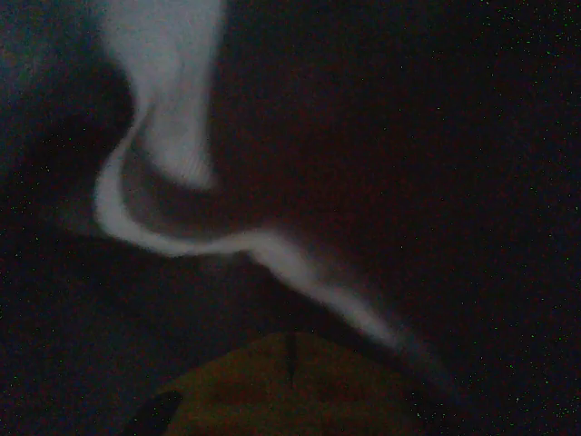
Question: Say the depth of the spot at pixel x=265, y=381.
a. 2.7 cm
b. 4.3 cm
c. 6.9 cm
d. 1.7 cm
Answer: c

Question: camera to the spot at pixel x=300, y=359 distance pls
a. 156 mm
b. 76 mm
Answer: b

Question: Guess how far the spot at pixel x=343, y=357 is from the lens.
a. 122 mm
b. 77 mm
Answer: b

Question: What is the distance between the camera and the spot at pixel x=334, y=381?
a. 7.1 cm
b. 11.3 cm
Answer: a

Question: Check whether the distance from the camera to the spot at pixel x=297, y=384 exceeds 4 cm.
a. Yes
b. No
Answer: a

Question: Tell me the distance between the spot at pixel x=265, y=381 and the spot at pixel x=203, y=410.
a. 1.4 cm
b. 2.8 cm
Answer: a

